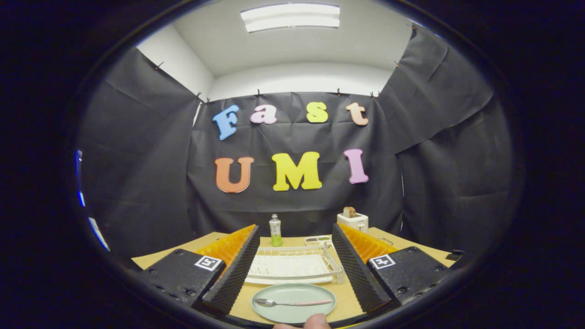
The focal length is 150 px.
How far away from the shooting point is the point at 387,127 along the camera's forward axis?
1140mm

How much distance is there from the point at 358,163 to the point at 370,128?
0.401 metres

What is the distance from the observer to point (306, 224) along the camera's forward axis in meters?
0.960

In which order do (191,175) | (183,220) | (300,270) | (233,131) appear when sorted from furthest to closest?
1. (233,131)
2. (191,175)
3. (183,220)
4. (300,270)

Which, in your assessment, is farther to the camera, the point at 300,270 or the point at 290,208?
the point at 290,208

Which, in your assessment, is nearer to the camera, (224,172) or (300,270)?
(300,270)

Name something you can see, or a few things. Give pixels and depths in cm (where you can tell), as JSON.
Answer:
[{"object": "toaster", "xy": [352, 220], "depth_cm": 65.3}, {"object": "small tray", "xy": [317, 239], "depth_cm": 75.1}, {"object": "bottle", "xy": [274, 231], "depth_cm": 71.2}, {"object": "rack", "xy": [292, 267], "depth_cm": 40.8}, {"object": "spoon", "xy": [306, 303]}, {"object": "bench", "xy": [344, 301]}]

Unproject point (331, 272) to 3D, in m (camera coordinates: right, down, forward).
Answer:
(0.092, 0.315, 0.283)

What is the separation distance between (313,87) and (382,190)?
4.776 ft

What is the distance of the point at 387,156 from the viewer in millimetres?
1088

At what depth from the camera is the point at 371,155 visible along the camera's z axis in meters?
1.104

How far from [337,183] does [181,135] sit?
4.299 ft

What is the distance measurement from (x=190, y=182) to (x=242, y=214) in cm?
51.1

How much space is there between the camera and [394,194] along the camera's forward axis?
1.012 meters

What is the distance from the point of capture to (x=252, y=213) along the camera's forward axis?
95.7cm

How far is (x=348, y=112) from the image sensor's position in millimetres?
1199

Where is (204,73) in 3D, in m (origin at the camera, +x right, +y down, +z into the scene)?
(-1.380, -1.645, 1.390)

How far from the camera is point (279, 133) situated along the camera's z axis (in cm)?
111.2
